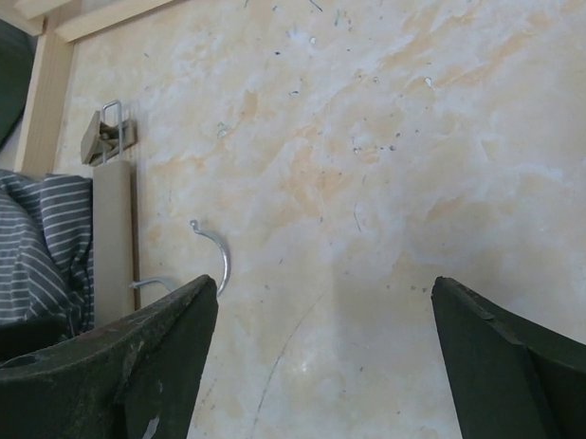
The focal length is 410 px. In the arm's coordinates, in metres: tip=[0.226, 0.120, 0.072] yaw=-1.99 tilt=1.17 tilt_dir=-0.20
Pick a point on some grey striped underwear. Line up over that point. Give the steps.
Grey striped underwear: at (24, 217)
Going straight down, the gripper lands at: (388, 299)
Gap right in the image: about -0.282 m
Gap up in the image: about 0.070 m
Image right, in the arm's axes = (cos(yaw), sin(yaw)) = (cos(-1.99), sin(-1.99)) = (-0.407, -0.913)
Image up, in the arm's axes = (-sin(yaw), cos(yaw)) = (0.913, -0.407)
Move = gap right * image right + gap up * image up = -0.282 * (-0.407, -0.913) + 0.070 * (0.913, -0.407) = (0.179, 0.229) m
Goal = tip + move = (0.226, 0.120) + (0.179, 0.229) = (0.405, 0.349) m
Distance to move = sqrt(0.179^2 + 0.229^2) = 0.291 m
Lined up to begin with (within 0.02 m)? 0.291 >= 0.02, so no
